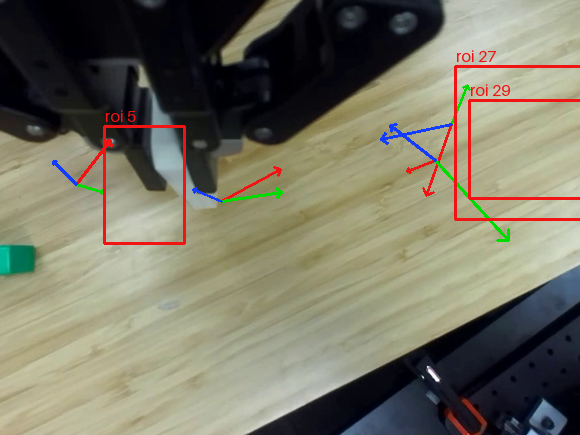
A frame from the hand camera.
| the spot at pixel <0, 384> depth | 24 cm. |
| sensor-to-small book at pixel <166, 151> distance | 15 cm. |
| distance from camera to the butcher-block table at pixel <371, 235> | 27 cm. |
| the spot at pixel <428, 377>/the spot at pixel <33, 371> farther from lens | The spot at pixel <428, 377>. |
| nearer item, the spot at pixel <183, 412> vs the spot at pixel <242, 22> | The spot at pixel <242, 22>. |
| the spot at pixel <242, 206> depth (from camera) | 26 cm. |
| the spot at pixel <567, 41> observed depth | 30 cm. |
